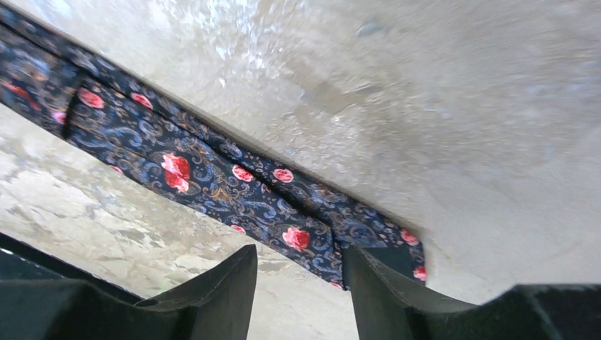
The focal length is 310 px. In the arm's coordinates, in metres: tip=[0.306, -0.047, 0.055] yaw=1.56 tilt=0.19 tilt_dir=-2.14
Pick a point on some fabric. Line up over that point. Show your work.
Fabric: pixel (65, 88)
Where the gripper would land: (313, 189)
Offset right in the picture ~ -0.136 m
Offset up in the picture ~ 0.055 m
Picture right, in the arm's axes = (cos(yaw), sin(yaw)) = (cos(1.56), sin(1.56)) = (0.011, 1.000)
Picture up, in the arm's axes = (-sin(yaw), cos(yaw)) = (-1.000, 0.011)
Move = offset right * picture right + offset up * picture up = -0.136 * (0.011, 1.000) + 0.055 * (-1.000, 0.011) = (-0.056, -0.135) m
Target = tip + move = (0.306, -0.047) + (-0.056, -0.135) = (0.250, -0.182) m
Distance to move = sqrt((-0.056)**2 + (-0.135)**2) = 0.146 m
Lined up already (within 0.02 m)? 0.146 >= 0.02, so no
